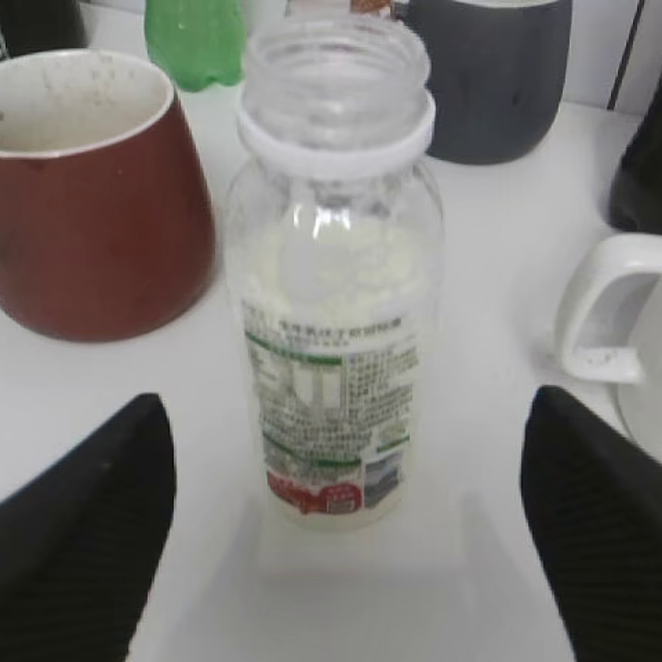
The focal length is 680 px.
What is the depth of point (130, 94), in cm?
26.2
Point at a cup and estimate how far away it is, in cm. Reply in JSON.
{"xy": [76, 185], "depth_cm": 21.3}
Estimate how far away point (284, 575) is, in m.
0.194
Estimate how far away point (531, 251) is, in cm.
30.5
